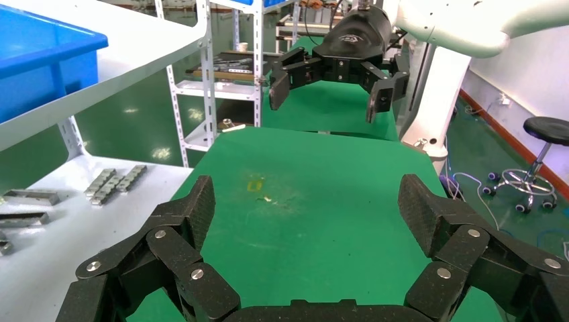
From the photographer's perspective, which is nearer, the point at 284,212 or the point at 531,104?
the point at 284,212

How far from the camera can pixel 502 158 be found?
257.3 centimetres

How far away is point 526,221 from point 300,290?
217.2cm

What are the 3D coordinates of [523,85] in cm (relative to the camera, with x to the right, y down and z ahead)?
(226.6, -75.2, 274.7)

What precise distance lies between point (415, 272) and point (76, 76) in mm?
593

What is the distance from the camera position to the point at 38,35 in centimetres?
40.8

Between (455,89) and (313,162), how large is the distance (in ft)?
4.697

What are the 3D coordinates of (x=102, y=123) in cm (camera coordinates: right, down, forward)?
(-164.5, -37.5, 261.7)

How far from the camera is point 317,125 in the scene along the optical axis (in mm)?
1475

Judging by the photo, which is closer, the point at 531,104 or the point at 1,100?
the point at 1,100

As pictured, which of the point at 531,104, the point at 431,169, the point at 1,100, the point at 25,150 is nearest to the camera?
the point at 1,100

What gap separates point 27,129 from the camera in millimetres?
304

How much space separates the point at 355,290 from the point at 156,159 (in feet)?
6.813

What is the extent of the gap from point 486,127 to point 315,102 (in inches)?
104.21

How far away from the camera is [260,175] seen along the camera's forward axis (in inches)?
27.53

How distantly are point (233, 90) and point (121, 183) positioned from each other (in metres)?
0.912

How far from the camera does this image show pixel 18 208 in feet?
2.335

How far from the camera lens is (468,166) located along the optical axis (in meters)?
2.446

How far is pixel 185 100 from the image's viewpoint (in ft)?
10.009

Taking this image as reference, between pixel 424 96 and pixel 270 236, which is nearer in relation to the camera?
pixel 270 236

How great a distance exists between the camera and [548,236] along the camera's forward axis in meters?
1.832

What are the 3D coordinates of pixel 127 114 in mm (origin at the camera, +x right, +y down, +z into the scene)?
(-1513, -483, 2792)

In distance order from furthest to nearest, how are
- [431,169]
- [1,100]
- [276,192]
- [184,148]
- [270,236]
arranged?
[184,148] > [431,169] > [276,192] > [270,236] > [1,100]
